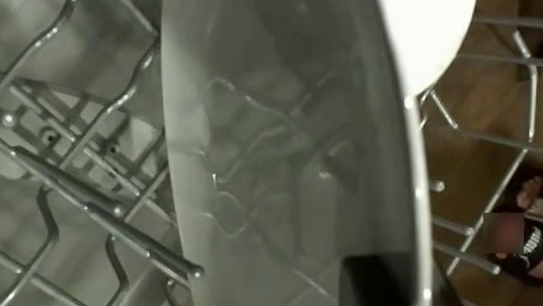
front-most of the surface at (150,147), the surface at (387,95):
The surface at (387,95)
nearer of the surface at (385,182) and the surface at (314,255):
The surface at (385,182)
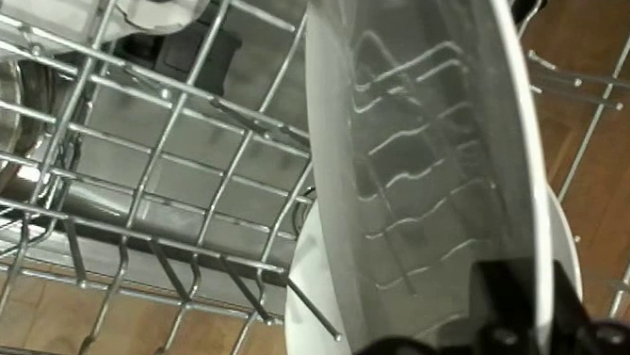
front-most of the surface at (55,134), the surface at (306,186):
The surface at (55,134)
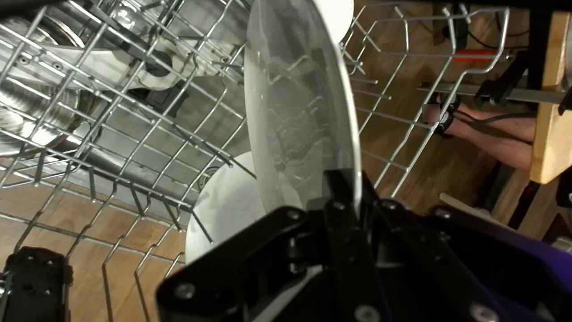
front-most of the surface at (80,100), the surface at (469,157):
The surface at (80,100)
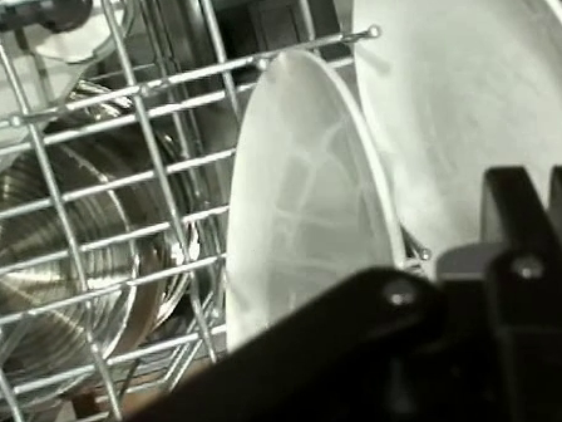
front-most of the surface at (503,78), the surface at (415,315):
The surface at (415,315)
